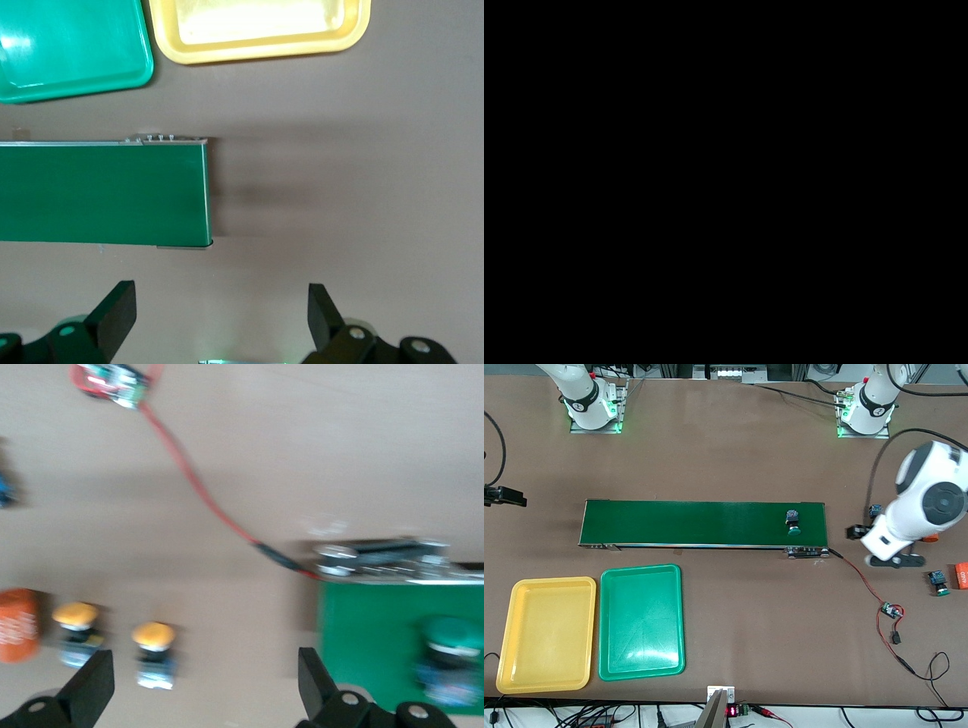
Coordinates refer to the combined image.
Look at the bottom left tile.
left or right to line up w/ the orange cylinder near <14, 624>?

Left

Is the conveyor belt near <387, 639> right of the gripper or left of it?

Right

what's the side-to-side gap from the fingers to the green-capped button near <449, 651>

22.3 centimeters right

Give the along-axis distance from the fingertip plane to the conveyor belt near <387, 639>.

Roughly 13.3 centimeters

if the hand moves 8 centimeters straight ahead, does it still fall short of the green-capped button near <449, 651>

Yes

